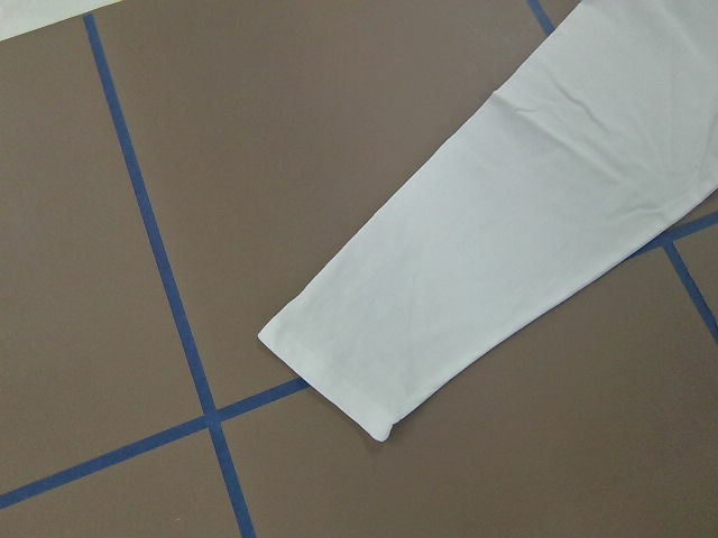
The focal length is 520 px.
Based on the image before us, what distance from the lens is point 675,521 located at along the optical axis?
1.269 feet

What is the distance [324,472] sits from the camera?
398 mm

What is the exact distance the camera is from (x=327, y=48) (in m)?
0.48

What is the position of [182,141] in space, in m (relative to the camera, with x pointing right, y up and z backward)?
(-0.157, 0.116, -0.464)

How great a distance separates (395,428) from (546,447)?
0.383 ft

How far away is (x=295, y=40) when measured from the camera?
0.49 metres

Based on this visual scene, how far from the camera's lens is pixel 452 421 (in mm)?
406

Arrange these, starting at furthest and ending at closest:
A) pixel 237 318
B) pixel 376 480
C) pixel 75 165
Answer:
pixel 75 165 > pixel 237 318 > pixel 376 480

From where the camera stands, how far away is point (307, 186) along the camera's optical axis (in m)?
0.45

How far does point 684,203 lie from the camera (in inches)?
17.53

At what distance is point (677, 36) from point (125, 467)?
61.0cm

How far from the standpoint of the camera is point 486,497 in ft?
1.29

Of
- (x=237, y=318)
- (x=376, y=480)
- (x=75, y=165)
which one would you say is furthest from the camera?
(x=75, y=165)

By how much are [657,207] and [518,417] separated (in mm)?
216

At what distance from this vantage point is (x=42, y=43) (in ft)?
1.60

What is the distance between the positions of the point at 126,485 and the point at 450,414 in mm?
254

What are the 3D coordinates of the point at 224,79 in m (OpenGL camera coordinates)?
(-0.123, 0.177, -0.478)

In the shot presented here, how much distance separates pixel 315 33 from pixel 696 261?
1.284 feet

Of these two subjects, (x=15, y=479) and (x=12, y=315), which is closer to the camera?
(x=15, y=479)

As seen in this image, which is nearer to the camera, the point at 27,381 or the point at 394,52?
the point at 27,381

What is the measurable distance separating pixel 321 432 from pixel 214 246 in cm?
17.7

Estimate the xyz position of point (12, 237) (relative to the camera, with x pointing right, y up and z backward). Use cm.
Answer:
(-29.6, 3.0, -44.4)

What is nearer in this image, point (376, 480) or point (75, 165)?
point (376, 480)
